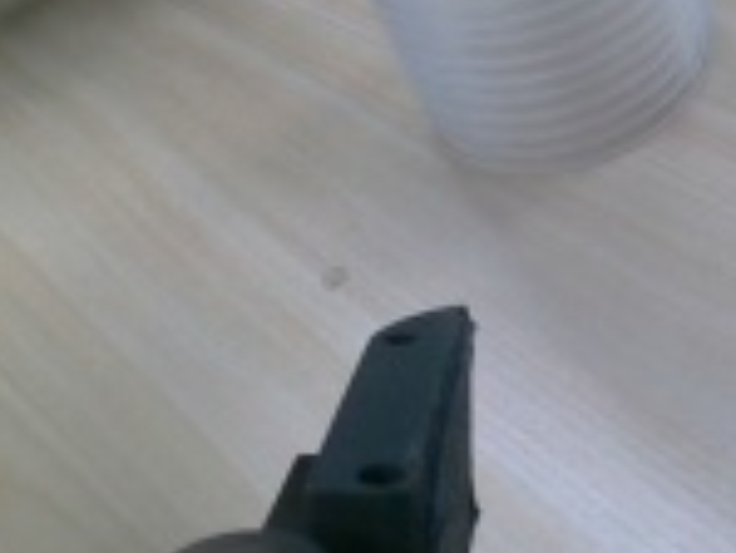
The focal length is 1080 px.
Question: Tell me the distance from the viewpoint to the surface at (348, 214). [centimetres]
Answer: The surface at (348, 214) sits about 24.9 cm away.

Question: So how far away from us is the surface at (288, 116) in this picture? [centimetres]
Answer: Depth: 28.1 cm.

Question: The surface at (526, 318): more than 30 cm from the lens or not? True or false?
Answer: False.

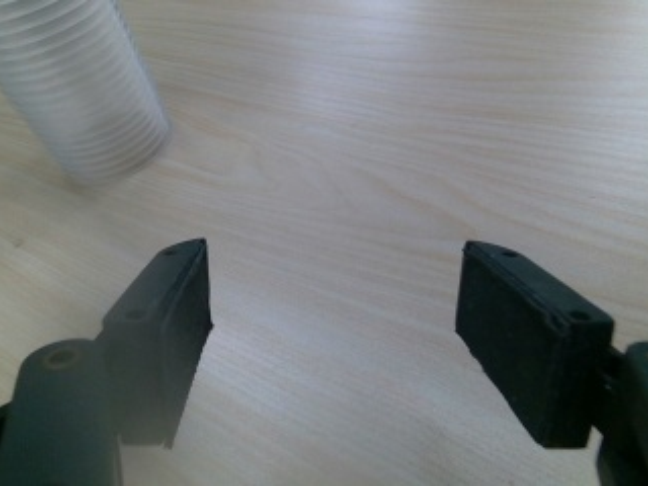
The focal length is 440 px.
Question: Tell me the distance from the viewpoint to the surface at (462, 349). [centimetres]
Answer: The surface at (462, 349) sits about 15.9 cm away.

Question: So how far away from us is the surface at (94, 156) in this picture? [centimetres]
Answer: Depth: 21.9 cm.

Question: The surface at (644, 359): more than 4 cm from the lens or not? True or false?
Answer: True.

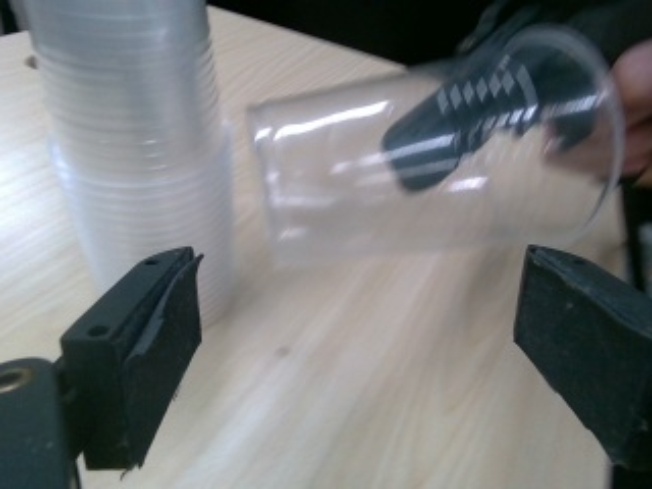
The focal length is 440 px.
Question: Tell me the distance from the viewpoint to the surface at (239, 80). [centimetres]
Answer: The surface at (239, 80) sits about 43.6 cm away.

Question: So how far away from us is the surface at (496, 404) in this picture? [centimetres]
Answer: Depth: 21.4 cm.

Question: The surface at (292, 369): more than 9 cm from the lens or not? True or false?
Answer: True.

